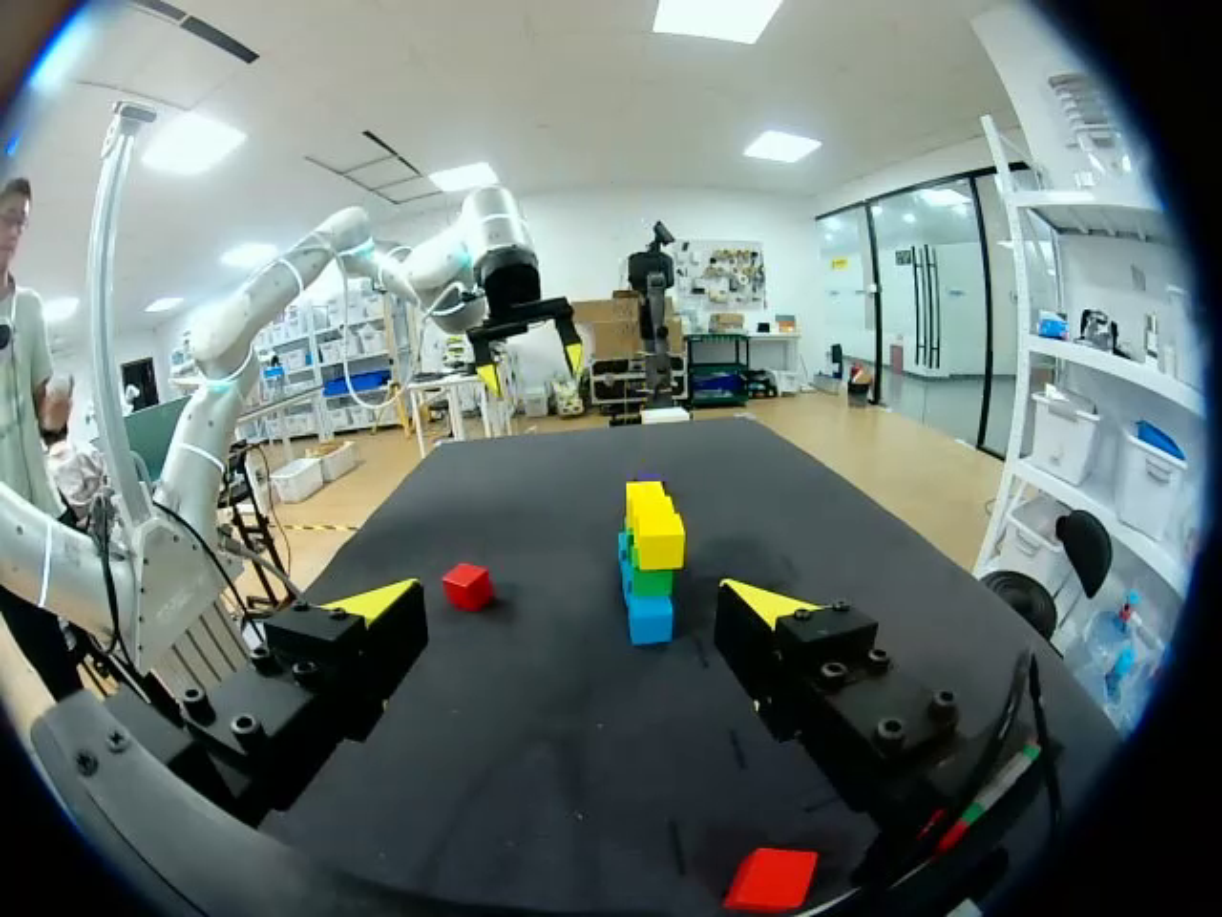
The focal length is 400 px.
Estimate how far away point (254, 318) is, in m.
0.51
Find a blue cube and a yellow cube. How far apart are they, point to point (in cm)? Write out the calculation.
Blue cube: at (652, 616), depth ≈ 26.6 cm
Yellow cube: at (659, 539), depth ≈ 26.2 cm
Gap in the image plane ≈ 5.8 cm
Depth gap = 26.6 - 26.2 = 0.4 cm
Straight-line distance = √(gap in the image plane² + depth gap²) = √(5.8² + 0.4²) = 5.8 cm
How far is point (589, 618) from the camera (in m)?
0.31
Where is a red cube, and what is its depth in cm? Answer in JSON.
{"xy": [468, 583], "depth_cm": 31.8}
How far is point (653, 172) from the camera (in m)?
3.59
